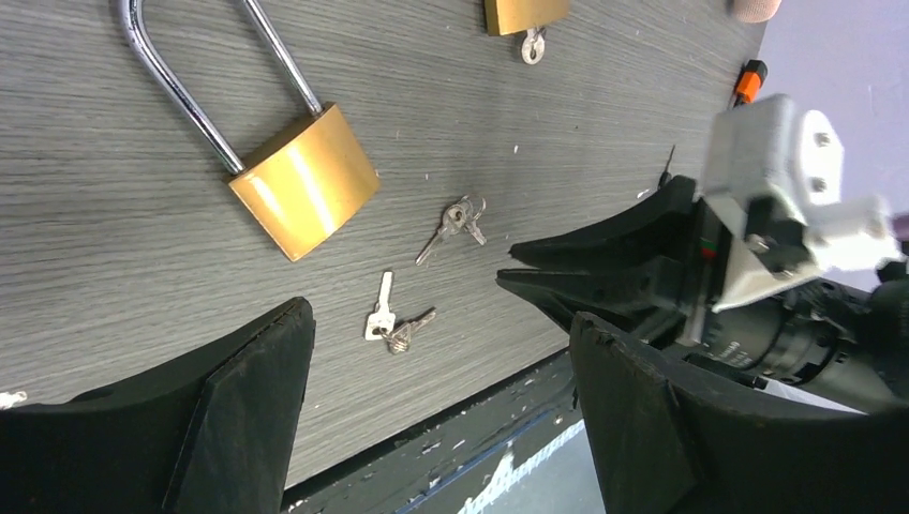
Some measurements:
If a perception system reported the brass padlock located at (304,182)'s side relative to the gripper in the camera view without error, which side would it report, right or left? left
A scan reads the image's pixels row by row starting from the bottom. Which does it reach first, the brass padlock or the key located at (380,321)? the key
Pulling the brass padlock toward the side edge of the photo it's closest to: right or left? left
